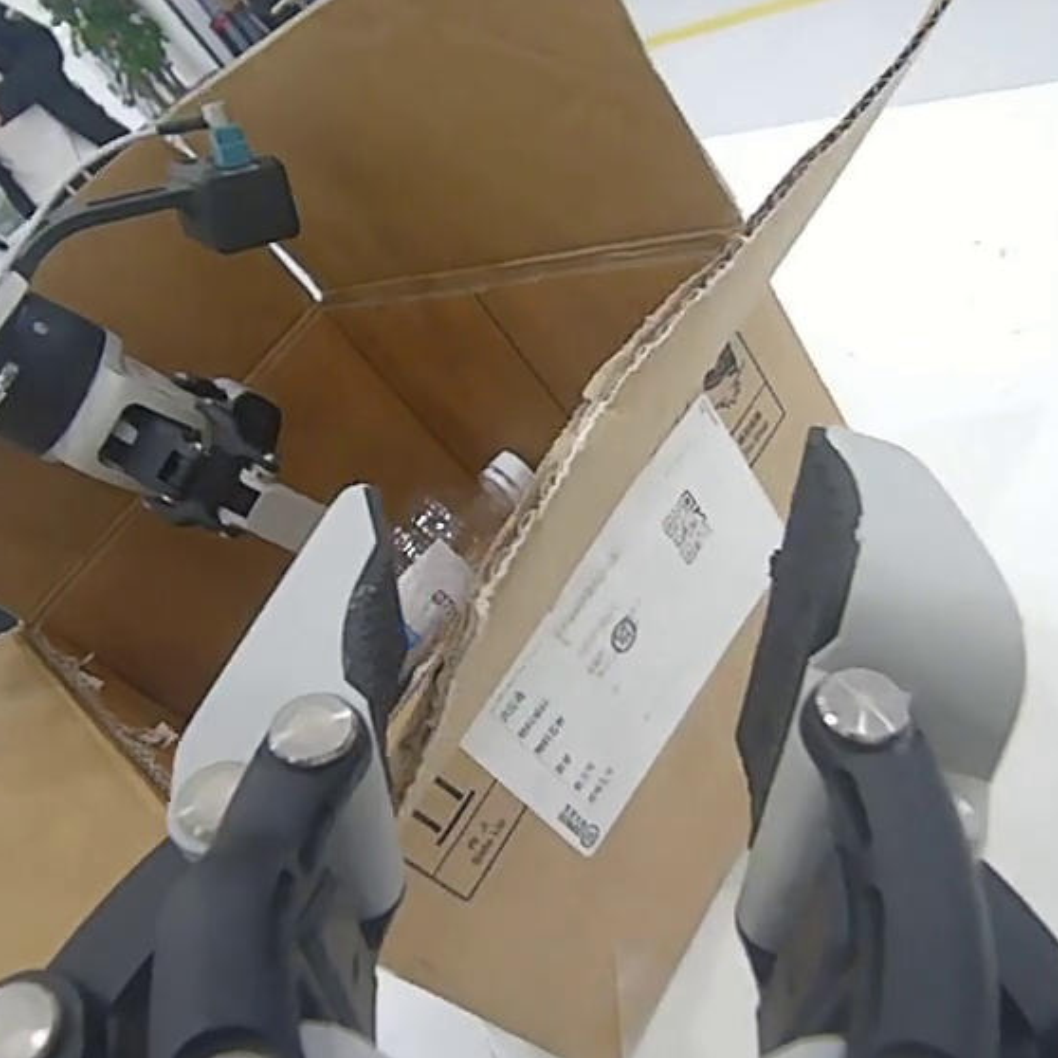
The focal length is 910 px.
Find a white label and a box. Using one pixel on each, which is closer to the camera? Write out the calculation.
White label: pixel (655, 603), depth ≈ 25.8 cm
Box: pixel (461, 283), depth ≈ 38.0 cm
Comparison: 25.8 < 38.0
Closer to the camera: white label
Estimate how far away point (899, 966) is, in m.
0.067
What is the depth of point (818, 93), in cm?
224.1
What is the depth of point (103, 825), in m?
0.256
